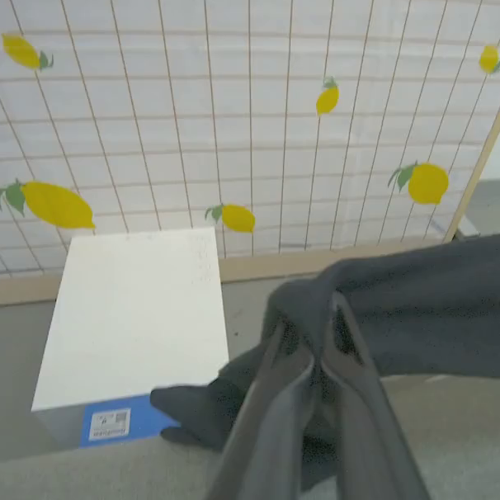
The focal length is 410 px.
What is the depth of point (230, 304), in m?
0.76
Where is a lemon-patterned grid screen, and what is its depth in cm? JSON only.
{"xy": [105, 117], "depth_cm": 51.4}
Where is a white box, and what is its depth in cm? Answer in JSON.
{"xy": [134, 315], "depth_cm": 54.7}
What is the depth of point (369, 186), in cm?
68.9
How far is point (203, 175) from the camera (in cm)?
60.6
